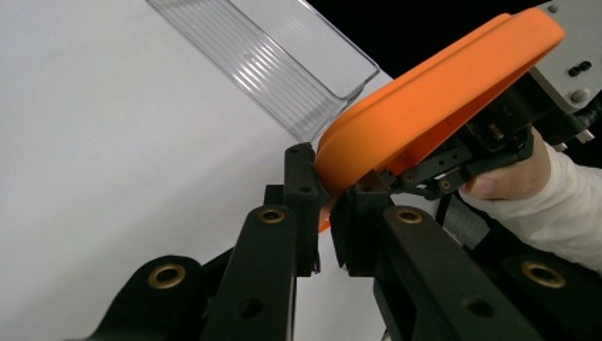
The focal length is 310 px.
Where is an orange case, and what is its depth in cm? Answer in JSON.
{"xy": [389, 131], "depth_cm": 8.5}
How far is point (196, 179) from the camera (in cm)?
25.8
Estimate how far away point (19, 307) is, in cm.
17.2
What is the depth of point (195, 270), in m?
0.06
